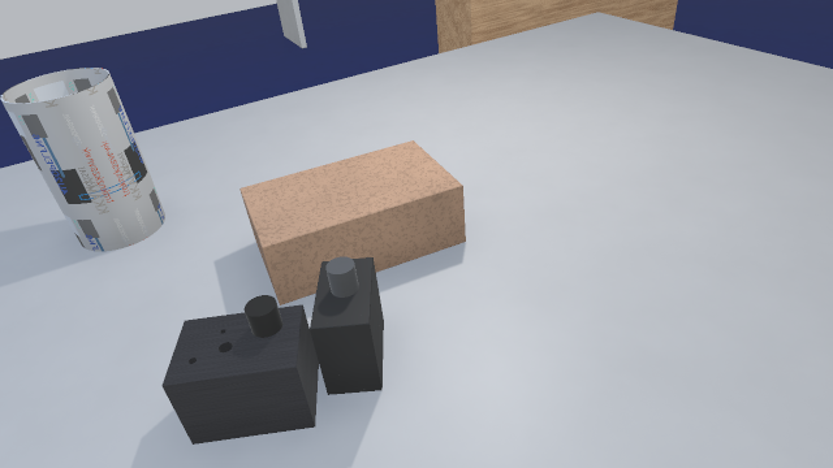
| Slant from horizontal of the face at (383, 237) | 90 deg |
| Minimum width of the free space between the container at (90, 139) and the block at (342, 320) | 0.289 meters |
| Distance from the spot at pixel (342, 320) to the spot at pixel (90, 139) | 0.358 meters |
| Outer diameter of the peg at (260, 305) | 0.023 meters |
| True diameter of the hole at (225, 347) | 0.010 meters |
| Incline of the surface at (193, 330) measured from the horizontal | 0 deg |
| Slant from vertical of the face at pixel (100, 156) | 0 deg |
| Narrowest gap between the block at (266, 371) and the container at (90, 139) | 0.254 meters |
